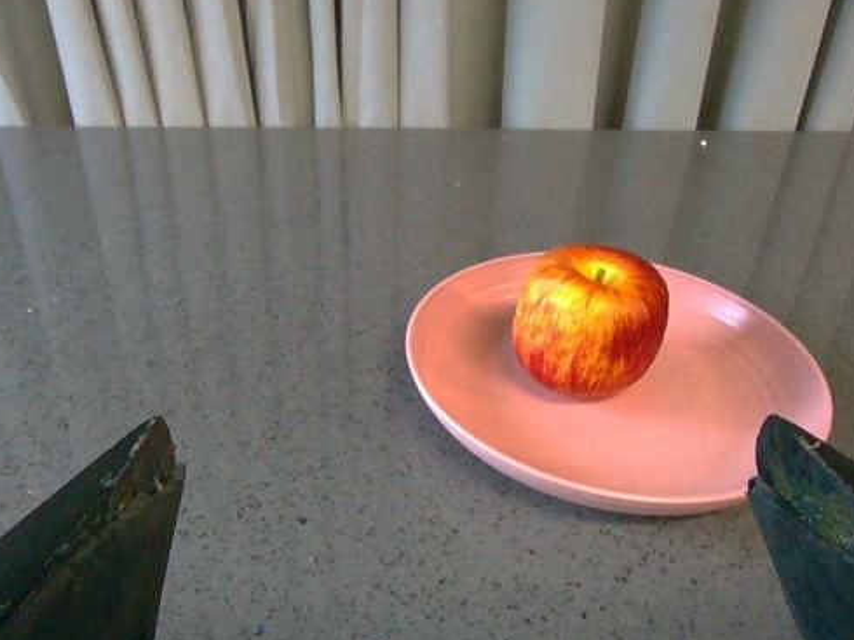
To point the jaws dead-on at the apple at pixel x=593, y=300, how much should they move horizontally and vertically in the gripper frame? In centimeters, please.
8.0 cm right and 9.0 cm down.
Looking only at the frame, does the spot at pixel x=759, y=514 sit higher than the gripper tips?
No.
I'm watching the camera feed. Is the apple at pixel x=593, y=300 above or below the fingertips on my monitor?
Above.
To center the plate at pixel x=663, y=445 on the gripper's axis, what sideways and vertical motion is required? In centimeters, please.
11.4 cm right and 15.1 cm down.
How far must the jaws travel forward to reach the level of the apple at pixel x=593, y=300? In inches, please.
~7.1 in.
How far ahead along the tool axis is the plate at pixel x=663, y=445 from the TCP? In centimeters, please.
~15.6 cm.
